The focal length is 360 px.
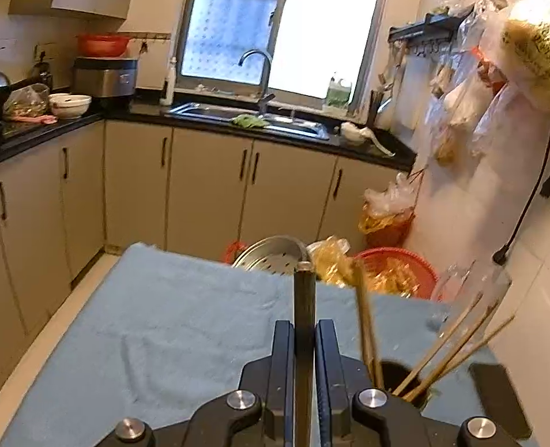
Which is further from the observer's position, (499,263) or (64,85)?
(64,85)

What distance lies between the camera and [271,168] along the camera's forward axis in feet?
5.06

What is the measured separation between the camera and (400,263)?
104.0 cm

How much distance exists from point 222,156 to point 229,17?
102.2cm

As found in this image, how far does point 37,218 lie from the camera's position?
43.66 inches

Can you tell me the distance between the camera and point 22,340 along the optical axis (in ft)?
3.47

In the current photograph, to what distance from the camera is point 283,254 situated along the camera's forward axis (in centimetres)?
102.6

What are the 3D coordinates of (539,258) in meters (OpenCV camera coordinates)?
(0.561, 0.069, 0.597)

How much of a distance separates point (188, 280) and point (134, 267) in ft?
0.33

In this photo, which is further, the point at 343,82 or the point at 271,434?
the point at 343,82

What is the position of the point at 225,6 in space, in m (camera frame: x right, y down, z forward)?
(-0.322, -1.319, 1.851)

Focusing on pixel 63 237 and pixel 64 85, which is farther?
pixel 64 85

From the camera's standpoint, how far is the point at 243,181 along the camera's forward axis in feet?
5.16

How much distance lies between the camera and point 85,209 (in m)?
1.48

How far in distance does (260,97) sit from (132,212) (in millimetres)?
939

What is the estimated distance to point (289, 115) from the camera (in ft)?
6.22

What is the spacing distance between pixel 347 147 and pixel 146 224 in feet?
3.42
